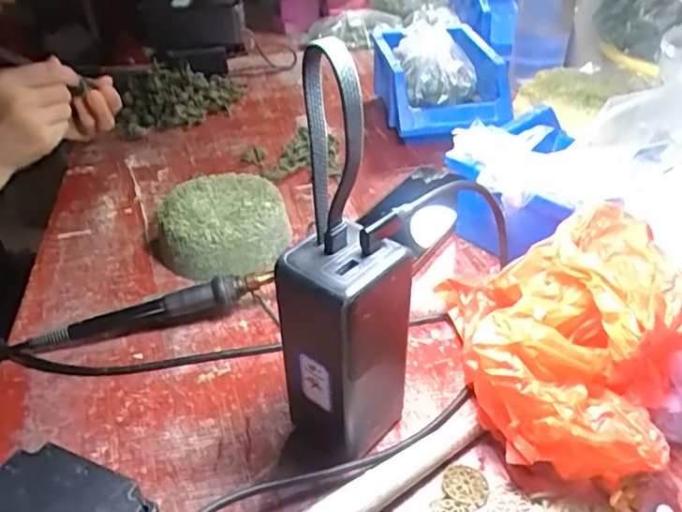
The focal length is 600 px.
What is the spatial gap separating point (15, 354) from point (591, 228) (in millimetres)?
395

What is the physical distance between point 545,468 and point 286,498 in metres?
0.15

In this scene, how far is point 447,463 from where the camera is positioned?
34.4 cm

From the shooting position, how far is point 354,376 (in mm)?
300

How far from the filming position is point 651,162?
0.43 meters

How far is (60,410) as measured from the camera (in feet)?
1.26

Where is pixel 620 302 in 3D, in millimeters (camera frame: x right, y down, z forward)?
(152, 25, 326)

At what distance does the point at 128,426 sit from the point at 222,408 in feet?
0.19

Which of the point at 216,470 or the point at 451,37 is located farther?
the point at 451,37

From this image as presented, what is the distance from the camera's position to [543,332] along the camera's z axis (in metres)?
0.32

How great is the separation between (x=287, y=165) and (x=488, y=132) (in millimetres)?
255

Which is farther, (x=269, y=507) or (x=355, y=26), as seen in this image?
(x=355, y=26)

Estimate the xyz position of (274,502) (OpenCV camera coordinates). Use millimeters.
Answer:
(-37, 135, 329)

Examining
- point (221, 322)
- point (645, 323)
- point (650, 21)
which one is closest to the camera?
point (645, 323)

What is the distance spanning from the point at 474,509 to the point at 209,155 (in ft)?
1.63

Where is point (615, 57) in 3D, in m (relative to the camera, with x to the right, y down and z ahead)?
(0.323, -0.234, 0.707)

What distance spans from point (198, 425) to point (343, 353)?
0.14 metres

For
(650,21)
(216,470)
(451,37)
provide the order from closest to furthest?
(216,470) < (650,21) < (451,37)

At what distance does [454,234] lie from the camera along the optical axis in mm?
538

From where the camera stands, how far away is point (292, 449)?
0.36 metres

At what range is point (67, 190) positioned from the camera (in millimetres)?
602

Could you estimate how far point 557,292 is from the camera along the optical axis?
36.5 centimetres
